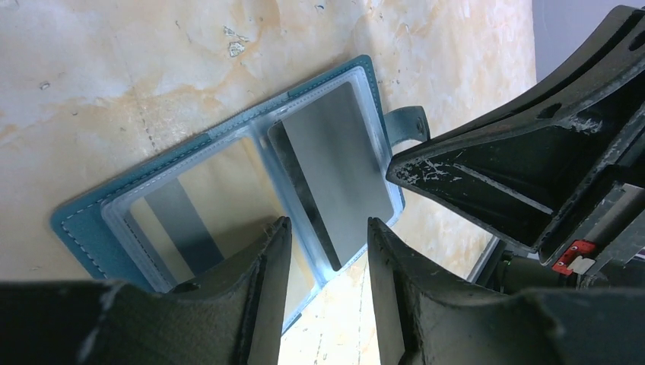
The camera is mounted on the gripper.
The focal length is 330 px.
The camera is 0.129 m above the table.
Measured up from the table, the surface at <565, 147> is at 0.100 m.
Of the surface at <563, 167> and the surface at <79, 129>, the surface at <79, 129> is lower.
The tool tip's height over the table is 0.023 m.
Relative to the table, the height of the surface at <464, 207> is 0.058 m.
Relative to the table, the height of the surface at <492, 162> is 0.072 m.
